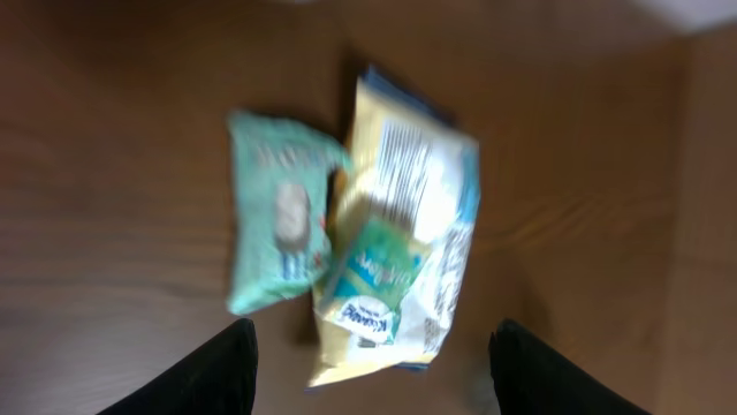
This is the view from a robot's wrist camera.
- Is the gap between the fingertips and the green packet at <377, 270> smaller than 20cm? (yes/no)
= yes
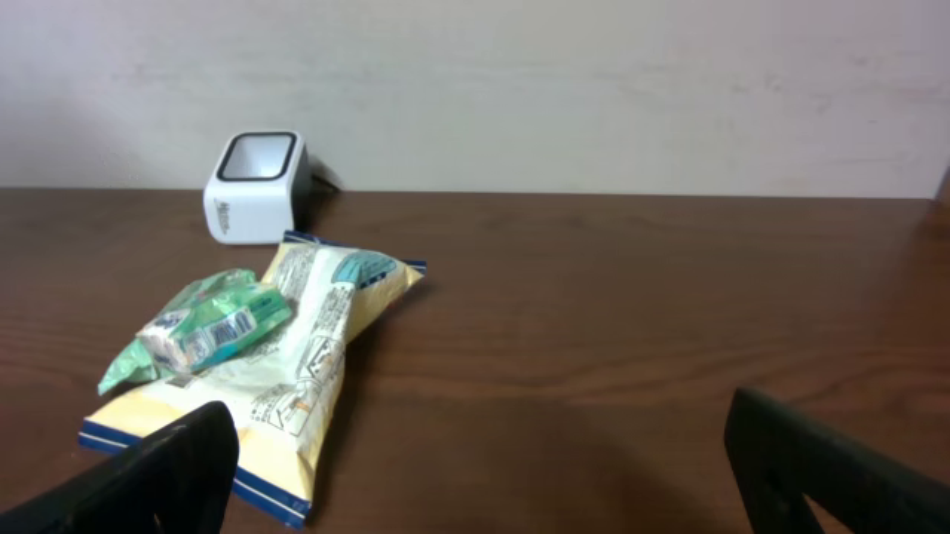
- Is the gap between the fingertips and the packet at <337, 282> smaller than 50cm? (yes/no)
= yes
